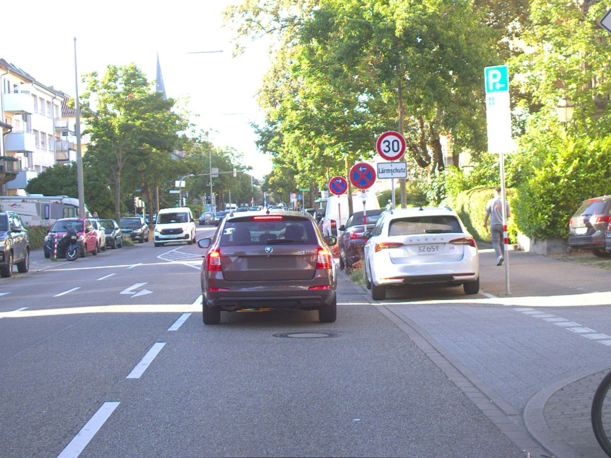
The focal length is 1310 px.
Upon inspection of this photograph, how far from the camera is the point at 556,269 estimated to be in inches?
1092

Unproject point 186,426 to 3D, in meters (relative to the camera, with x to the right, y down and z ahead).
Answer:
(-0.84, 1.37, 9.17)

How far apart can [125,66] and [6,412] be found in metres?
57.3

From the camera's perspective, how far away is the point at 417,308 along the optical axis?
64.1ft

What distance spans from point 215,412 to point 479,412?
6.48ft

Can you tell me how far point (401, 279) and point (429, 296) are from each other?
1.27 m

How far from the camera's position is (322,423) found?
920 cm

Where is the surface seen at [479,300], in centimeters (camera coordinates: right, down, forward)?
(267, 110, 2015)

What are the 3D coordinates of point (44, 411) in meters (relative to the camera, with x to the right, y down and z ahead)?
(-1.97, 1.37, 9.90)

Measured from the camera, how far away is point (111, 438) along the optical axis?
28.6 feet

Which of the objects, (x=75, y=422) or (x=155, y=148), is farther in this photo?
(x=155, y=148)

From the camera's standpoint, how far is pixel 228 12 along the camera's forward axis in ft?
169

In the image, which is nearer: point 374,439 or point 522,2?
point 374,439

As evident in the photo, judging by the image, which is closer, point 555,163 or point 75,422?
point 75,422

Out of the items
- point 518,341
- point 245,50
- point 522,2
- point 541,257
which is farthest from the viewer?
point 245,50

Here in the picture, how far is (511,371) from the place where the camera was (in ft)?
38.7

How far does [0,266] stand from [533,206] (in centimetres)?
1433

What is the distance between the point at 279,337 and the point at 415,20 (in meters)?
10.6

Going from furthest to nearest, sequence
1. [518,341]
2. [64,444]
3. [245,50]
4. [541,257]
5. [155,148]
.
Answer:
[155,148] → [245,50] → [541,257] → [518,341] → [64,444]

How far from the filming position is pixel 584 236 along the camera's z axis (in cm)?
3051

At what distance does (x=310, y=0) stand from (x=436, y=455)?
131ft

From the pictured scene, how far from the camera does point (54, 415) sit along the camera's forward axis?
968 cm

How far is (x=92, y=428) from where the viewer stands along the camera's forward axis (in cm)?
915
